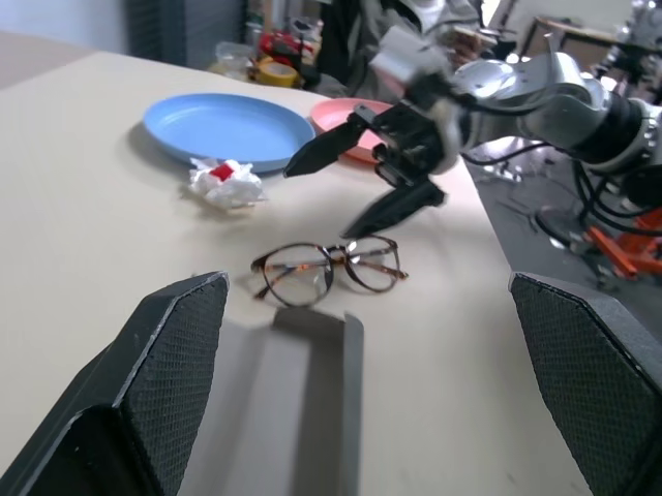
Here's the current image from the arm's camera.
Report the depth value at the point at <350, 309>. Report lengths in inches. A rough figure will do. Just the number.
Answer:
12
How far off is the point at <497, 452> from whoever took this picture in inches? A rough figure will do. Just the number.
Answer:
9
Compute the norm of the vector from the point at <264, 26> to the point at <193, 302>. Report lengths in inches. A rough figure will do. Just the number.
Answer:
63
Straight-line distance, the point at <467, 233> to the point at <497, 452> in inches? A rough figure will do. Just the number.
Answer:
9
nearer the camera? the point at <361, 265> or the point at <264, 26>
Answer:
point at <361, 265>
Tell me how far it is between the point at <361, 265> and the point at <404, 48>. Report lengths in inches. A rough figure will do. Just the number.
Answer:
7
